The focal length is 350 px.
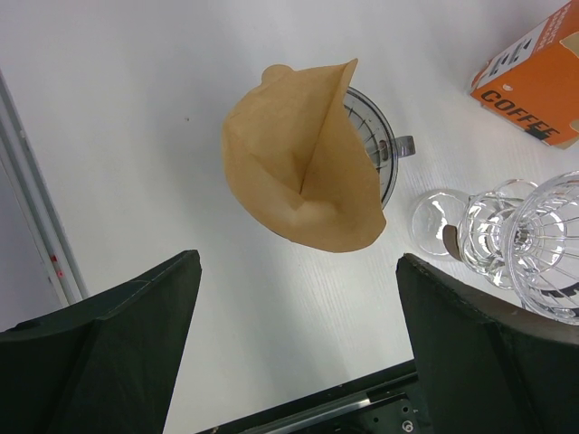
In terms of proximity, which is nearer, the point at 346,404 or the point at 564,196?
the point at 564,196

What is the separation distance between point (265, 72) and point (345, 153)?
6.4 cm

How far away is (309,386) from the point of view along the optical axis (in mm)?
456

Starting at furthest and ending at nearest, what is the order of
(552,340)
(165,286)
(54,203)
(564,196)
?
(54,203) > (564,196) > (165,286) > (552,340)

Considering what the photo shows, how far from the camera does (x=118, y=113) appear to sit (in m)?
0.42

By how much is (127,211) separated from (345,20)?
35.3 cm

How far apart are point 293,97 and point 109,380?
174 millimetres

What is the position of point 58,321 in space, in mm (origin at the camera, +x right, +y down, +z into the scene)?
(-52, 23, 77)

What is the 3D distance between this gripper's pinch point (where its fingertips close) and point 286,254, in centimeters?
29.4

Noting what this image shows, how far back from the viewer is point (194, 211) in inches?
17.10

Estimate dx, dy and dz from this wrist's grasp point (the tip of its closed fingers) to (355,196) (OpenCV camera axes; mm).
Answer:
(36, -32, 66)

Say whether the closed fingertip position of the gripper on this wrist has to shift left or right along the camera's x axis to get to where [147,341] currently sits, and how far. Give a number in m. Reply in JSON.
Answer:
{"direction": "left", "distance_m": 0.043}

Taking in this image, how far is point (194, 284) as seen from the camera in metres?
0.14

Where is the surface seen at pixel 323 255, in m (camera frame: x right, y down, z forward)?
(0.037, 0.047, 0.444)

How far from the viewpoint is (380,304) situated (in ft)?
1.48

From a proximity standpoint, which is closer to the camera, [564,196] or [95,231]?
[564,196]

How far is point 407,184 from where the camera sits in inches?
17.35

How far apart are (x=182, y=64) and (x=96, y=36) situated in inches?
4.20

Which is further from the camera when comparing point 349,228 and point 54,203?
point 54,203

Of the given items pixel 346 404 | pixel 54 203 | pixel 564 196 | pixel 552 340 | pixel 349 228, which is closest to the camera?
pixel 552 340

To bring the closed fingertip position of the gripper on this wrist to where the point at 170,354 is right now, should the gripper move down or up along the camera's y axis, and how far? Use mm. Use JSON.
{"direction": "down", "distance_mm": 26}

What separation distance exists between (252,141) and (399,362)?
0.37 m

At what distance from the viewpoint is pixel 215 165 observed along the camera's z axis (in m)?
0.43

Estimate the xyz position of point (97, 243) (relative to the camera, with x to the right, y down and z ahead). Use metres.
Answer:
(-0.243, 0.032, 0.433)

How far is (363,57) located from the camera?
1.405 feet

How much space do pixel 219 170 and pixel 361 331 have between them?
0.27 m

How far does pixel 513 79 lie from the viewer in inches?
14.50
